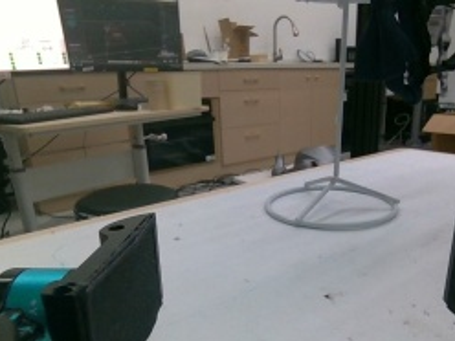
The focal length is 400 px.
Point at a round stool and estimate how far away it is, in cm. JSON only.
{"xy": [122, 197], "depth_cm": 123.3}
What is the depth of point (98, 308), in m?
0.069
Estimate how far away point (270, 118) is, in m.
3.248
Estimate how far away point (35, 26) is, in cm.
147.3
